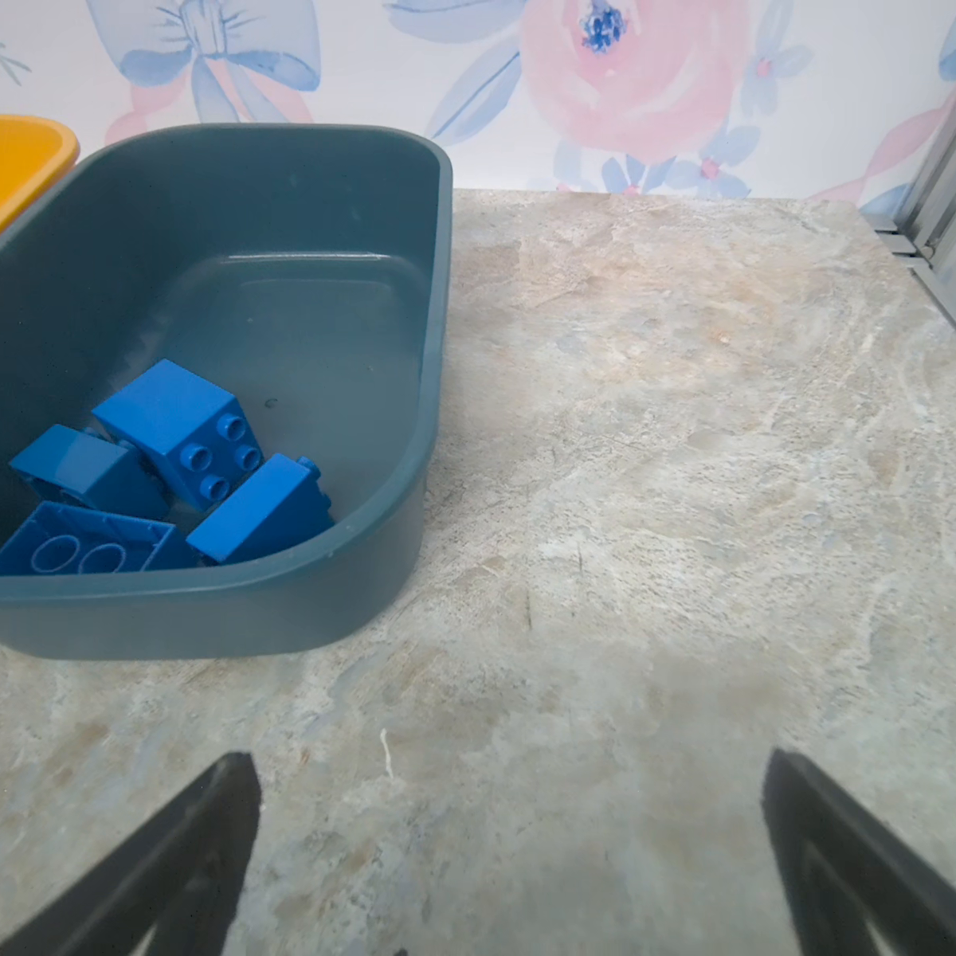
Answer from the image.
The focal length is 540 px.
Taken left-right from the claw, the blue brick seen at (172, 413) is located 4.6 inches to the left.
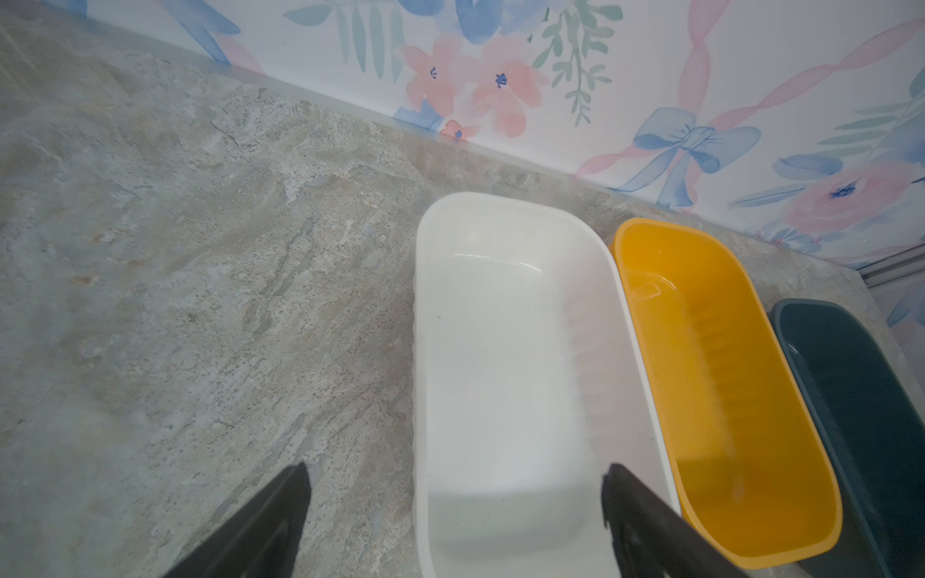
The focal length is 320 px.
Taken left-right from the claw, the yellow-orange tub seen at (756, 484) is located 10.0 inches to the right.
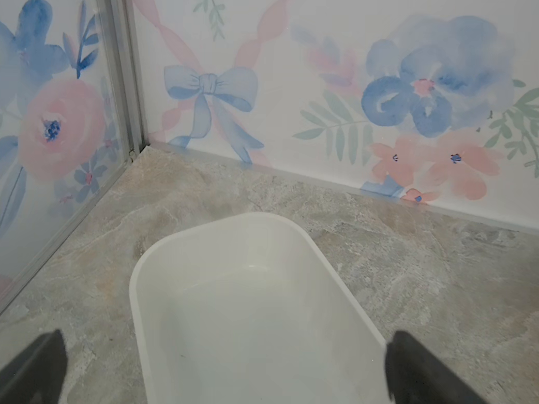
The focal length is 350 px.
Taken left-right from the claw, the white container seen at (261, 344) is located 1.4 inches to the right.
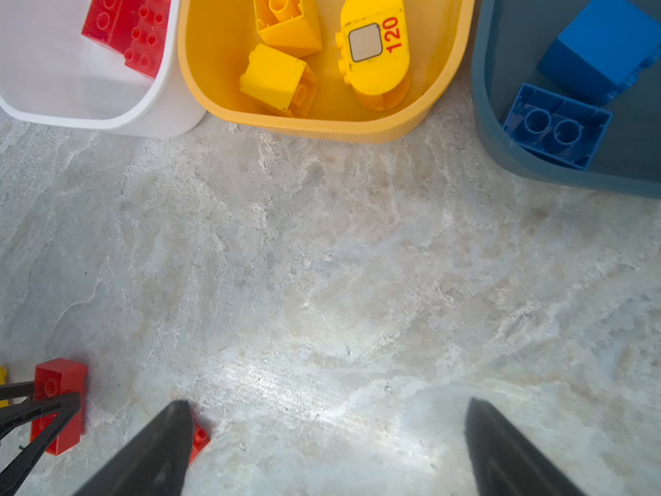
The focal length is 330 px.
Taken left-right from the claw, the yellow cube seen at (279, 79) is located 1.1 inches to the left.
